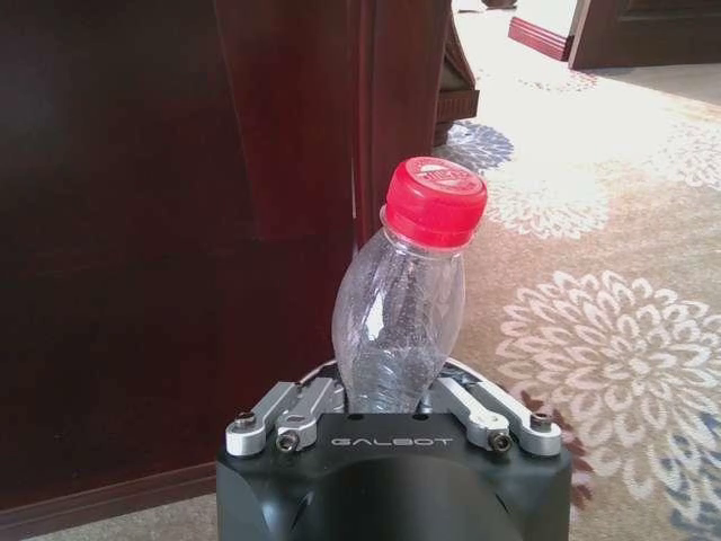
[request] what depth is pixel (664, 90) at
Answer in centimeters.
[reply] It's 164 centimeters away.
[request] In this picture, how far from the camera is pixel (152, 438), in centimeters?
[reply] Somewhere near 56 centimeters.
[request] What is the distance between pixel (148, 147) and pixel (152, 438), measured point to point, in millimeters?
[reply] Straight line: 436 millimeters.
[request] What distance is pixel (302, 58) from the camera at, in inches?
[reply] Its depth is about 26 inches.
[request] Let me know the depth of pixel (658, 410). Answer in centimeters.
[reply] Pixel (658, 410) sits about 67 centimeters away.
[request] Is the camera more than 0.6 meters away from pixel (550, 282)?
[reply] yes
